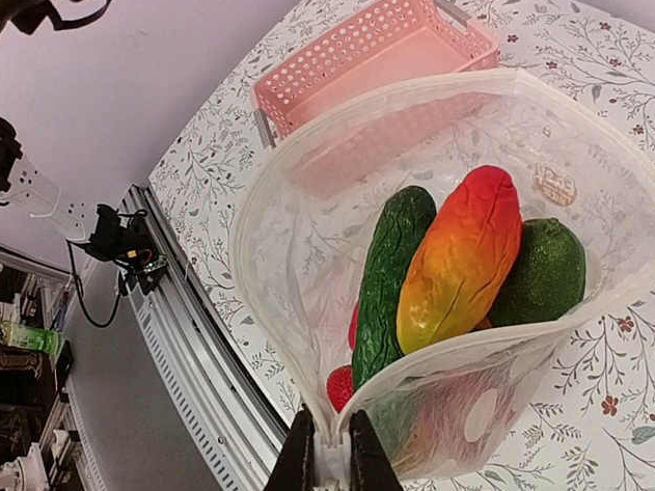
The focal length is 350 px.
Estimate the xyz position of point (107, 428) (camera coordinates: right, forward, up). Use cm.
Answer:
(-43.7, 54.5, -36.3)

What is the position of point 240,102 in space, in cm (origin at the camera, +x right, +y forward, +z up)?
(-16.7, 62.7, 27.4)

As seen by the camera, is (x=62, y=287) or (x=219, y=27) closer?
(x=219, y=27)

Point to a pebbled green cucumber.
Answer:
(383, 277)

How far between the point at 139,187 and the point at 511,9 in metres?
0.85

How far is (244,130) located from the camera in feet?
1.93

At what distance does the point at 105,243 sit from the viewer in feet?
1.70

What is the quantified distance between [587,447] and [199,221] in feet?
1.99

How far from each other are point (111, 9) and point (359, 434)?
0.78m

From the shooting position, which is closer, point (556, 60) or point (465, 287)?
point (465, 287)

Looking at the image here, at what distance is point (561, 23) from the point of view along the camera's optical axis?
35.2 cm

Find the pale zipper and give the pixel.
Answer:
(241,240)

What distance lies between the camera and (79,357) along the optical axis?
0.67 metres

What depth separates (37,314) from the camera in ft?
3.17

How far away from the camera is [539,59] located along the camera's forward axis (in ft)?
1.17

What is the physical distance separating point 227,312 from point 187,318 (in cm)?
8.9

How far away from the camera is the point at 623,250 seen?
25.5cm

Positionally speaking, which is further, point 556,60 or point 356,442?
point 556,60

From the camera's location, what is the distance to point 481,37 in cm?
32.1
